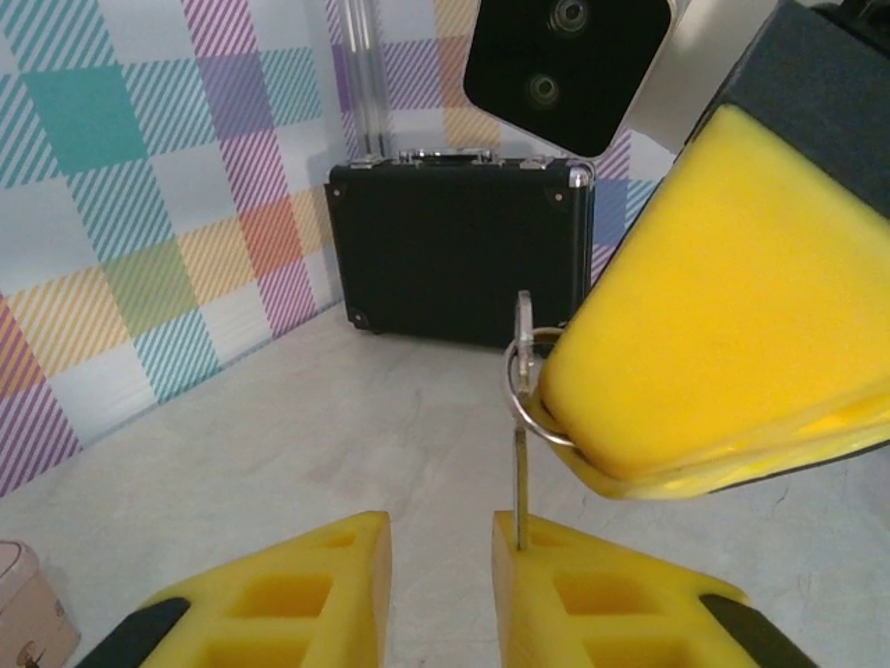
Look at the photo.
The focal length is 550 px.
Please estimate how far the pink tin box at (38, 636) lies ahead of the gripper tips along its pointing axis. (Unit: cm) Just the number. 14.9
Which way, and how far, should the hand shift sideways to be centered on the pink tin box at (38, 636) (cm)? left: 24.4
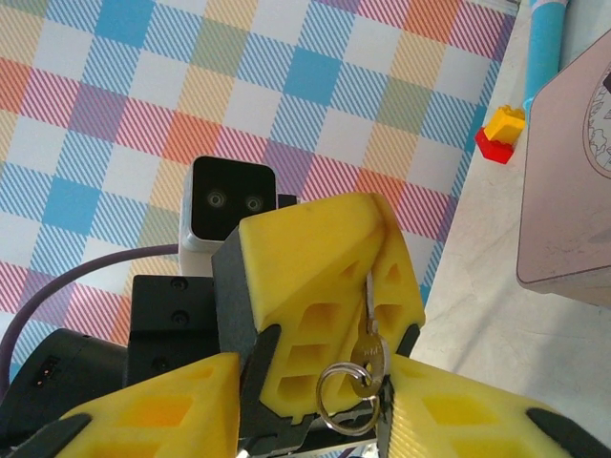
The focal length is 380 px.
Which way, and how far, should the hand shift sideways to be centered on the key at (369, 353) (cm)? right: 1.5
